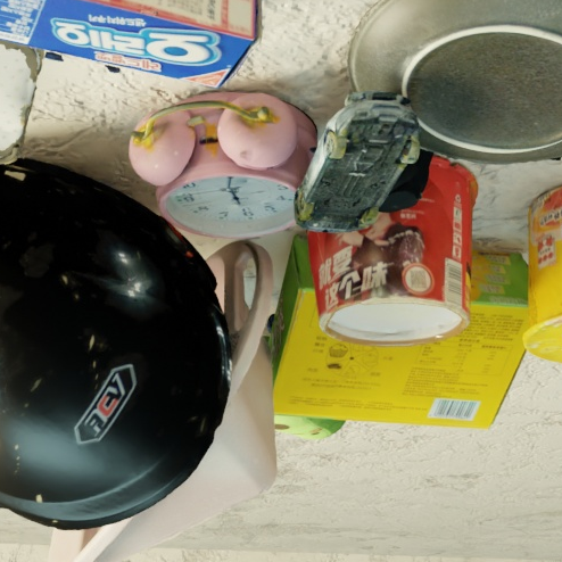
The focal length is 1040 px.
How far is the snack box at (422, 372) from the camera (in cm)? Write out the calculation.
Edges: (271, 329), (524, 328)
Real span ≈ 21.9 cm
Span in the image = √((524 - 271)² + (329 - 328)²) = 253 px
Distance from the camera = focal length · real span / span in the image = 1040 · 21.9 / 253 = 90.0 cm
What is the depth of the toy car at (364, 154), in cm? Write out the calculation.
Edges: (403, 96), (309, 230)
Real span ≈ 10.1 cm
Span in the image = √((403 - 309)² + (230 - 96)²) = 164 px
Distance from the camera = focal length · real span / span in the image = 1040 · 10.1 / 164 = 64.0 cm
